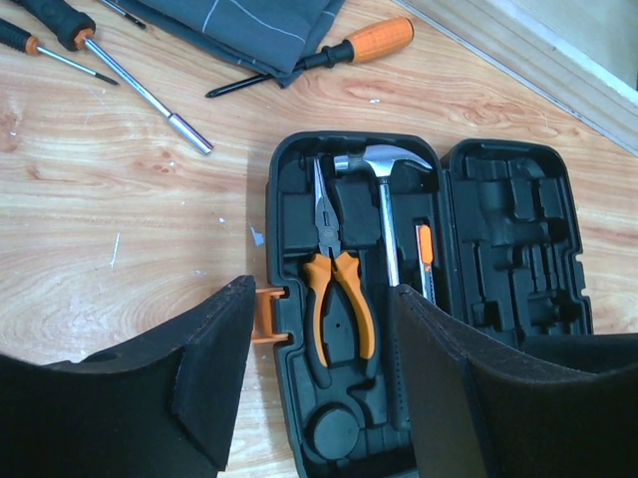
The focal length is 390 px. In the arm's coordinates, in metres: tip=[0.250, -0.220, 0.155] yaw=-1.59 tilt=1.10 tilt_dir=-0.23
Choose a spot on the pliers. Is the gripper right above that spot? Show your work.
Pliers: pixel (331, 263)
Going straight down, the gripper lands at: (248, 300)
Offset right in the picture ≈ 0.053 m
Offset up in the picture ≈ 0.029 m
Picture right, in the arm's axes = (cos(yaw), sin(yaw)) = (cos(-1.59), sin(-1.59)) = (-0.019, -1.000)
Picture up, in the arm's axes = (-sin(yaw), cos(yaw)) = (1.000, -0.019)
Move = offset right * picture right + offset up * picture up = 0.053 * (-0.019, -1.000) + 0.029 * (1.000, -0.019) = (0.028, -0.054) m
Goal = tip + move = (0.250, -0.220) + (0.028, -0.054) = (0.278, -0.274) m
Distance to move = sqrt(0.028^2 + (-0.054)^2) = 0.061 m
Lined up (within 0.02 m)? 0.061 >= 0.02, so no
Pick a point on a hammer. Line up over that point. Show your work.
Hammer: pixel (380, 158)
Going straight down, the gripper lands at: (248, 300)
Offset right in the picture ≈ 0.084 m
Offset up in the picture ≈ 0.108 m
Picture right, in the arm's axes = (cos(yaw), sin(yaw)) = (cos(-1.59), sin(-1.59)) = (-0.019, -1.000)
Picture up, in the arm's axes = (-sin(yaw), cos(yaw)) = (1.000, -0.019)
Move = offset right * picture right + offset up * picture up = 0.084 * (-0.019, -1.000) + 0.108 * (1.000, -0.019) = (0.106, -0.086) m
Goal = tip + move = (0.250, -0.220) + (0.106, -0.086) = (0.356, -0.306) m
Distance to move = sqrt(0.106^2 + (-0.086)^2) = 0.136 m
Already lined up (within 0.02 m)? 0.136 >= 0.02, so no
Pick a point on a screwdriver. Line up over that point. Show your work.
Screwdriver: pixel (382, 39)
Going straight down, the gripper lands at: (248, 300)
Offset right in the picture ≈ 0.089 m
Offset up in the picture ≈ 0.216 m
Picture right, in the arm's axes = (cos(yaw), sin(yaw)) = (cos(-1.59), sin(-1.59)) = (-0.019, -1.000)
Picture up, in the arm's axes = (-sin(yaw), cos(yaw)) = (1.000, -0.019)
Move = offset right * picture right + offset up * picture up = 0.089 * (-0.019, -1.000) + 0.216 * (1.000, -0.019) = (0.214, -0.093) m
Goal = tip + move = (0.250, -0.220) + (0.214, -0.093) = (0.464, -0.313) m
Distance to move = sqrt(0.214^2 + (-0.093)^2) = 0.233 m
Already lined up (within 0.02 m)? 0.233 >= 0.02, so no
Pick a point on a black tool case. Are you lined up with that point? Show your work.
Black tool case: pixel (494, 203)
Going straight down, the gripper lands at: (248, 300)
Offset right in the picture ≈ 0.217 m
Offset up in the picture ≈ 0.097 m
Picture right, in the arm's axes = (cos(yaw), sin(yaw)) = (cos(-1.59), sin(-1.59)) = (-0.019, -1.000)
Picture up, in the arm's axes = (-sin(yaw), cos(yaw)) = (1.000, -0.019)
Move = offset right * picture right + offset up * picture up = 0.217 * (-0.019, -1.000) + 0.097 * (1.000, -0.019) = (0.093, -0.219) m
Goal = tip + move = (0.250, -0.220) + (0.093, -0.219) = (0.343, -0.439) m
Distance to move = sqrt(0.093^2 + (-0.219)^2) = 0.238 m
Lined up (within 0.02 m)? 0.238 >= 0.02, so no
